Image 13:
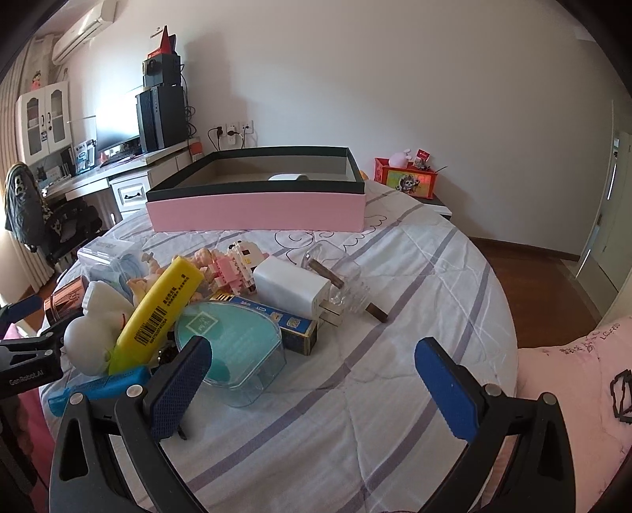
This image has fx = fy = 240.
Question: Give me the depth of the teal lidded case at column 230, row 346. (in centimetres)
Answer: 12.0 centimetres

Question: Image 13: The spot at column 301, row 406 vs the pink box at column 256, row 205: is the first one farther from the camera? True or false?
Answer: False

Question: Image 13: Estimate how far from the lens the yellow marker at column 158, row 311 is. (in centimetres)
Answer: 12.3 centimetres

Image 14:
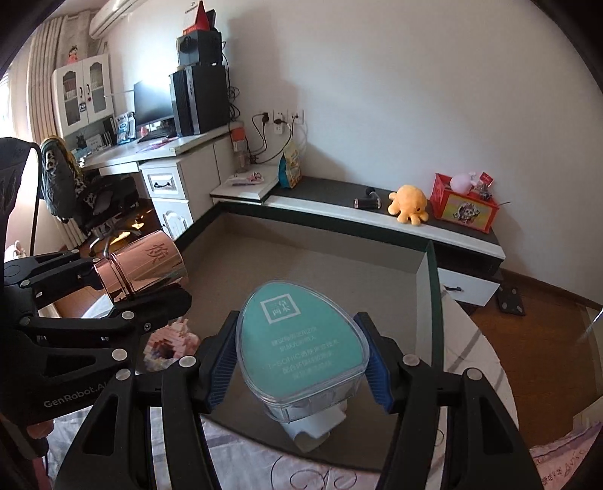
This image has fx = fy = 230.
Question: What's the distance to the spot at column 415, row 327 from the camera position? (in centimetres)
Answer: 21.0 centimetres

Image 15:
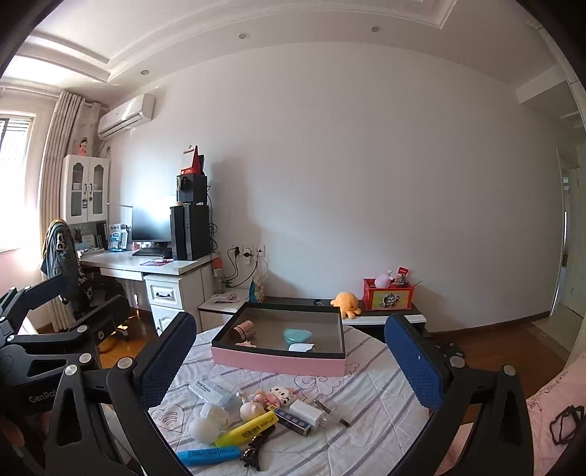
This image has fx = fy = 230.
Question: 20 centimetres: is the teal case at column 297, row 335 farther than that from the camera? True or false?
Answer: True

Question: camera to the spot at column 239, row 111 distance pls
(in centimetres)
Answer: 154.4 centimetres

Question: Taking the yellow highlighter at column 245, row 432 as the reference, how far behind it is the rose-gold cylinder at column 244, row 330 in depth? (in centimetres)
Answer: 27.8 centimetres

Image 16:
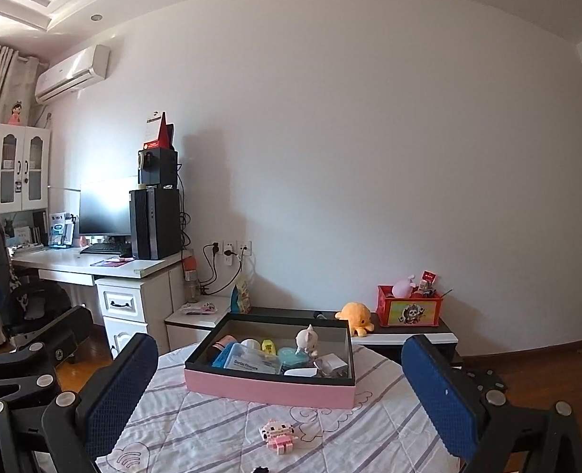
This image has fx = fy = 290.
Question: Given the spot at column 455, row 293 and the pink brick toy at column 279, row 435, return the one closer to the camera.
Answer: The pink brick toy at column 279, row 435

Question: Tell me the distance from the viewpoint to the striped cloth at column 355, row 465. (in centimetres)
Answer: 27.6 centimetres

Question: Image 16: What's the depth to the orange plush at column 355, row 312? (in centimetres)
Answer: 134.1 centimetres

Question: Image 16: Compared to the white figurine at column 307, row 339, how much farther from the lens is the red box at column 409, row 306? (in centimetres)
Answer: 87.0 centimetres

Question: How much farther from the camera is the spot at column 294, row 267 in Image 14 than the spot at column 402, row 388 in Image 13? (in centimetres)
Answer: 15.4 centimetres

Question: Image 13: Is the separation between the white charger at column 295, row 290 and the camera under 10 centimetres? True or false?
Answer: False

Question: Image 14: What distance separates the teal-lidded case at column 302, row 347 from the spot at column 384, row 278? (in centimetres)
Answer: 20.0 centimetres

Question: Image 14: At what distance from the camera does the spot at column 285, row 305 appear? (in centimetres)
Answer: 11.2 centimetres

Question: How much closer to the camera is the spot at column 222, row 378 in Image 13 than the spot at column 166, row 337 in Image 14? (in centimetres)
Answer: 7.1 centimetres

